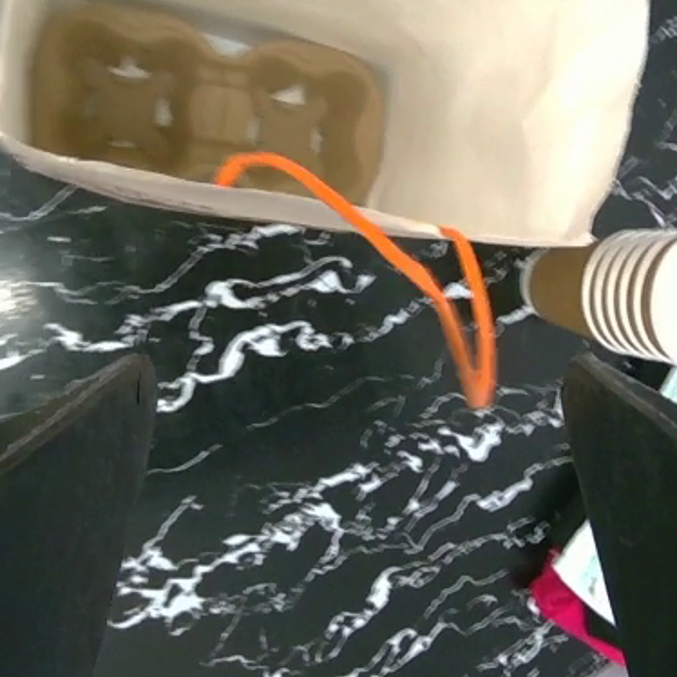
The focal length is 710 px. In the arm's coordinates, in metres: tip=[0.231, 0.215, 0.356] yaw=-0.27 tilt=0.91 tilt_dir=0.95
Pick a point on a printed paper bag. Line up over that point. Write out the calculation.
Printed paper bag: at (489, 33)
Spot straight below the gripper: (145, 290)
Error right in the picture ~ 0.128 m
Error up in the picture ~ 0.125 m
Picture right, in the arm's axes = (cos(yaw), sin(yaw)) = (cos(-0.27), sin(-0.27)) = (0.964, -0.267)
Picture up, in the arm's axes = (-sin(yaw), cos(yaw)) = (0.267, 0.964)
Move = error right * picture right + error up * picture up = 0.128 * (0.964, -0.267) + 0.125 * (0.267, 0.964) = (0.157, 0.086) m
New position = tip + move = (0.231, 0.215) + (0.157, 0.086) = (0.388, 0.301) m
Length of the move = sqrt(0.157**2 + 0.086**2) = 0.179 m
Lined up to begin with (within 0.02 m)? 0.179 >= 0.02, so no
